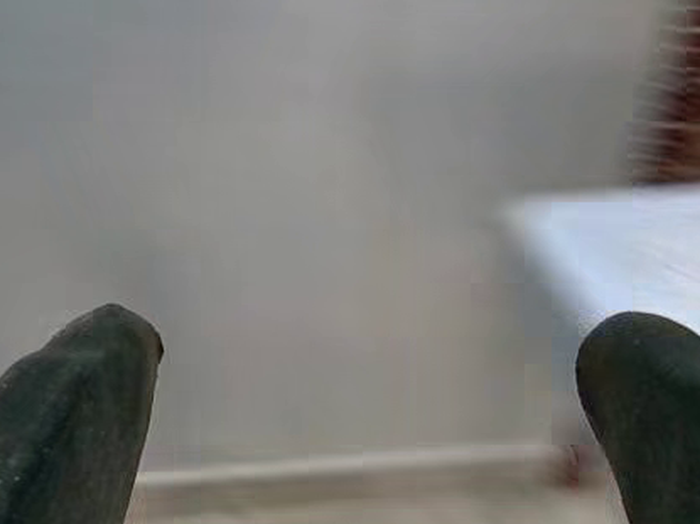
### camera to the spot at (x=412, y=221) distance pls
Approximately 81.2 cm.

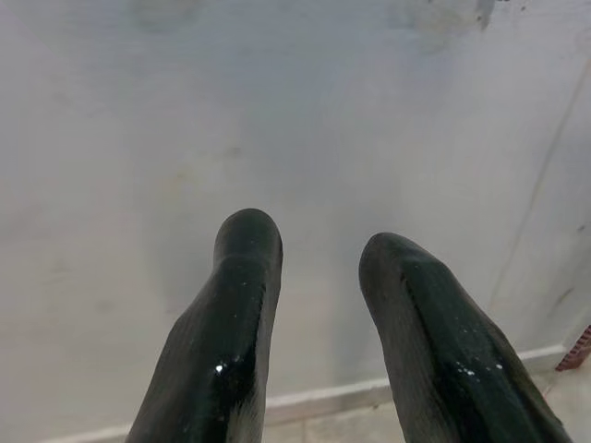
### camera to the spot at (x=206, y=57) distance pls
Approximately 39.5 cm.

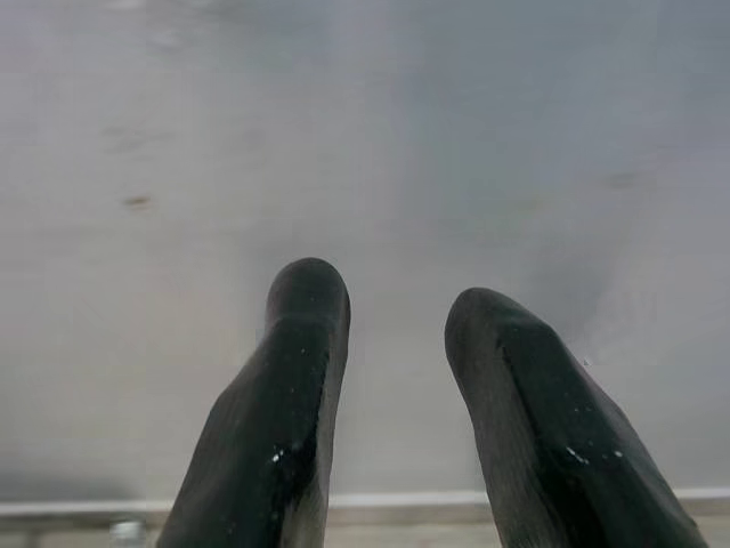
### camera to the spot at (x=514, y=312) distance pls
Approximately 8.2 cm.

